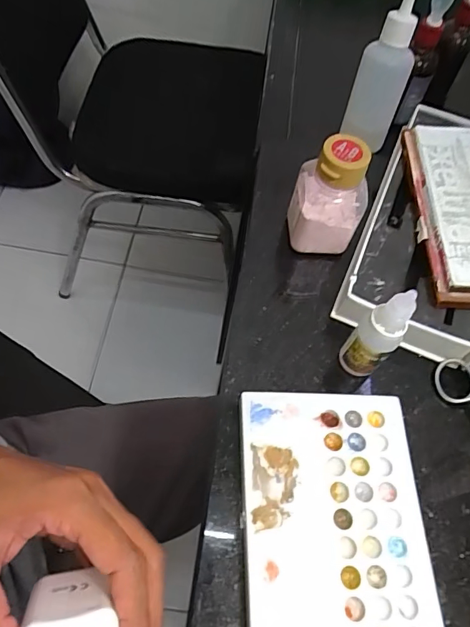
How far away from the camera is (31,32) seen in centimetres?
115.6

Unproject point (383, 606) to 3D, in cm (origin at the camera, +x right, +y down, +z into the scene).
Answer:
(7.2, 14.3, 20.3)

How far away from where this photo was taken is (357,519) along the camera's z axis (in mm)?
224

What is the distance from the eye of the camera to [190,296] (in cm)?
123.1

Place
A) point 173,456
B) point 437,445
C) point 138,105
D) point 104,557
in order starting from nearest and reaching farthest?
point 104,557 < point 437,445 < point 173,456 < point 138,105

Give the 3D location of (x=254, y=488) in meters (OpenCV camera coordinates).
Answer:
(0.010, 0.093, 0.226)

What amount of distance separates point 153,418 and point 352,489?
0.316 m

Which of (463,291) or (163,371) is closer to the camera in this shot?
(463,291)

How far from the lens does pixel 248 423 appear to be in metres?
0.246

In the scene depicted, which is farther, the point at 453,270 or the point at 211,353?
the point at 211,353

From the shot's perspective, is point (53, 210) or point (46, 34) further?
point (53, 210)

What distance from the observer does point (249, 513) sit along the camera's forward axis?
219 mm

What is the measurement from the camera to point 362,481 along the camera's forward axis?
0.771ft

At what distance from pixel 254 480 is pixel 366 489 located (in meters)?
0.061

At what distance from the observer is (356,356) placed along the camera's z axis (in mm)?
265

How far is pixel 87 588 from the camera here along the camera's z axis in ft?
0.636

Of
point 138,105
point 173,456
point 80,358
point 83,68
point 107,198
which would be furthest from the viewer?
point 80,358

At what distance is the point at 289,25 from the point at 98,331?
88.1 cm

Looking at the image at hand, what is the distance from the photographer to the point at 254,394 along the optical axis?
25.5 cm

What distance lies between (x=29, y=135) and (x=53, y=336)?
0.627 m

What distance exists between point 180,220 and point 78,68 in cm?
57.3

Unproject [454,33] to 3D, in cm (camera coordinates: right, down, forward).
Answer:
(22.5, -28.2, 50.8)

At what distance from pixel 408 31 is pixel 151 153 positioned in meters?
0.803
